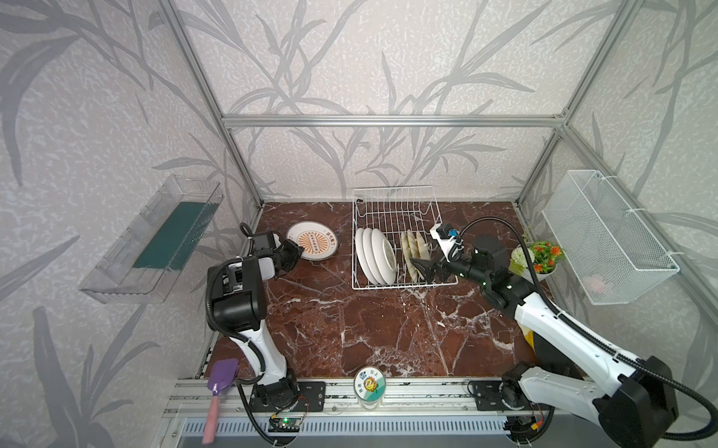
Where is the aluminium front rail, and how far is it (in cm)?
(180, 394), 76.5 cm
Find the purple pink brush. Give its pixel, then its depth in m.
(224, 370), 0.799 m
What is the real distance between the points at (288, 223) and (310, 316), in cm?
42.8
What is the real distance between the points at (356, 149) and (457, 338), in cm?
76.5
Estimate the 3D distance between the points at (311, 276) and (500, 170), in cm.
88.5
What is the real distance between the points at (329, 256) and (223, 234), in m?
0.40
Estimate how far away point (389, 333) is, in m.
0.87
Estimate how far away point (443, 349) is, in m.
0.84
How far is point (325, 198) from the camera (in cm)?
127.3
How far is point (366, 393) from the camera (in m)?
0.68
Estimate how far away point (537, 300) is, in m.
0.54
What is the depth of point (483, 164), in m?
1.14
